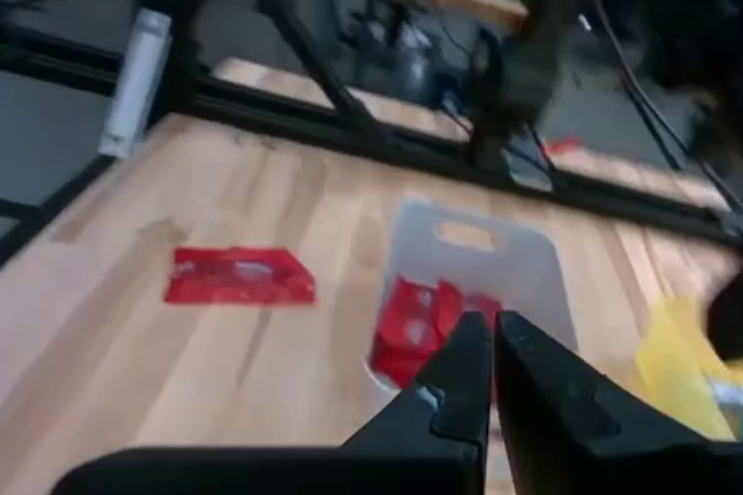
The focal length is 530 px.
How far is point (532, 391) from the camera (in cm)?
7.8
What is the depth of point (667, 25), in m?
0.301
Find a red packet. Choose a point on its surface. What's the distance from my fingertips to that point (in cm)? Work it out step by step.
Where the fingertips would meet: pixel (501, 337), depth ≈ 10.9 cm
Red packet: pixel (221, 276), depth ≈ 40.9 cm
Forward = object depth − fingertip depth = 40.9 − 10.9 = 30.0 cm
Right of the fingertips ≈ -18.8 cm
Down from the fingertips ≈ 0.4 cm
Distance = √(forward² + right² + down²) = √(30.0² + (-18.8)² + 0.4²) = 35.4 cm
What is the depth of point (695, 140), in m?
0.298
